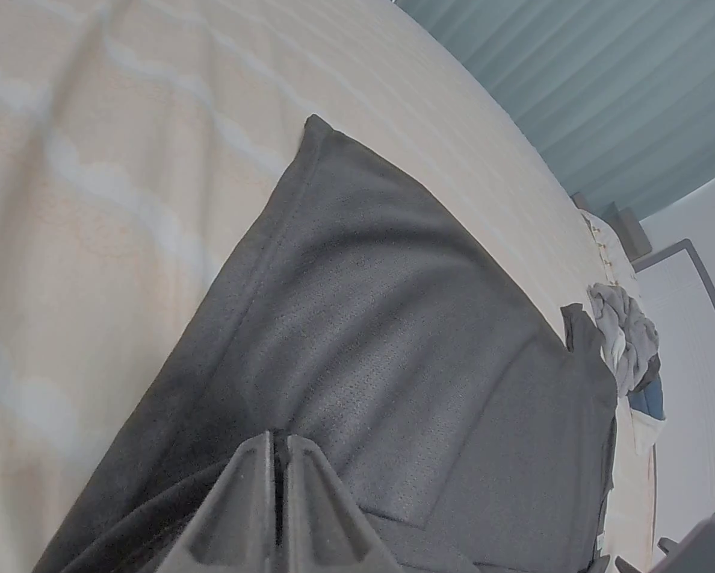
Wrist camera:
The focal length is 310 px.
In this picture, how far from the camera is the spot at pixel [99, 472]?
Its depth is about 6.0 cm.
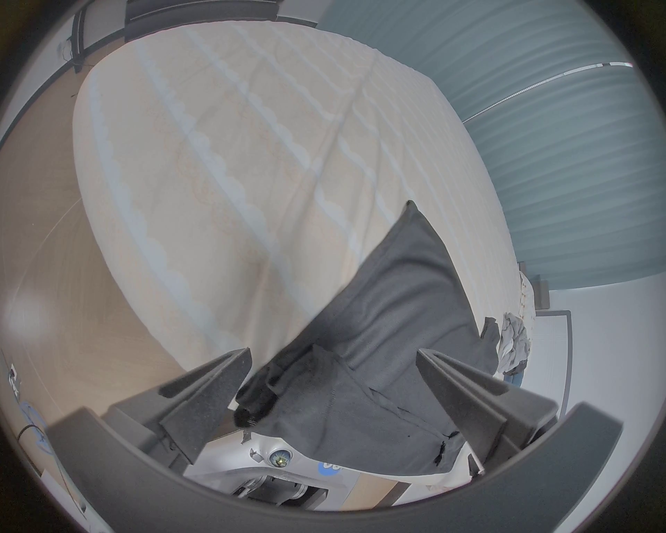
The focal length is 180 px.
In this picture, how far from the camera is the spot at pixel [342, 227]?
Its depth is about 18.0 cm.
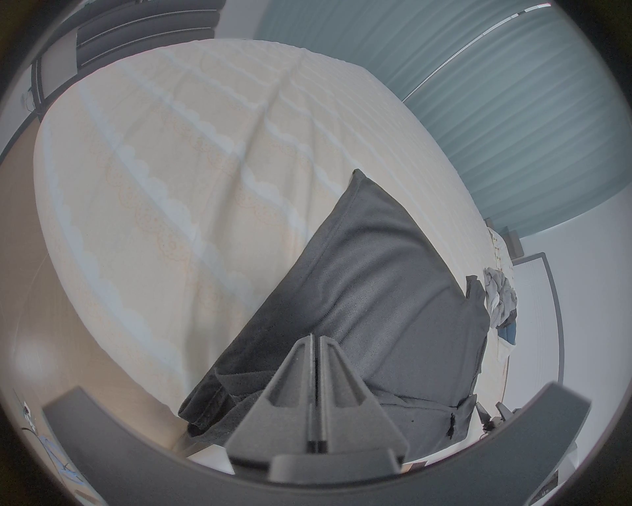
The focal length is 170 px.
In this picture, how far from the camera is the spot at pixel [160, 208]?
Its depth is about 9.9 cm.
